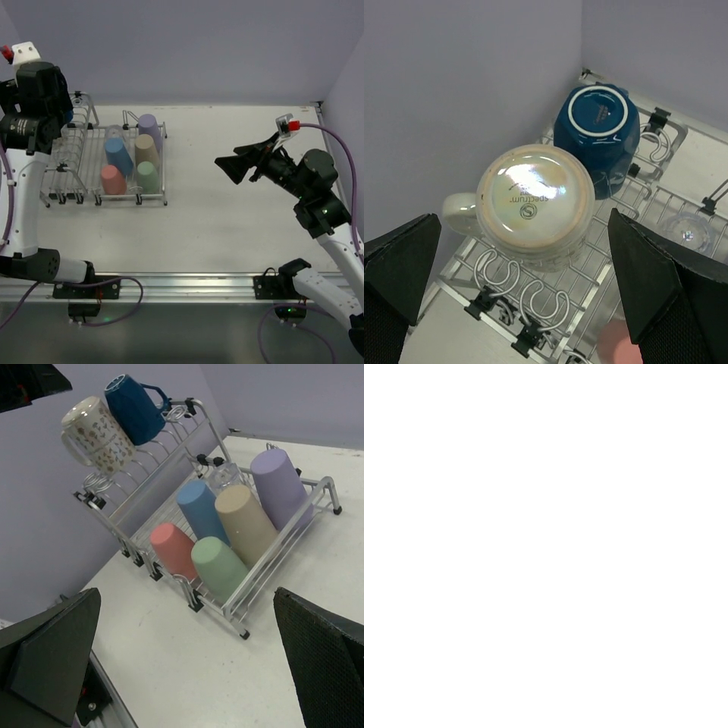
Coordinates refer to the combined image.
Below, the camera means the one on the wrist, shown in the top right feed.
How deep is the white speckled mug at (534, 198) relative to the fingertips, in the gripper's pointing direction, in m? 0.050 m.
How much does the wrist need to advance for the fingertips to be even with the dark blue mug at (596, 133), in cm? 10.0 cm.
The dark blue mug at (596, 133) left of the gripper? Nope.
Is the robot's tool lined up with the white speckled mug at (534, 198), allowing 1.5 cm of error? Nope.
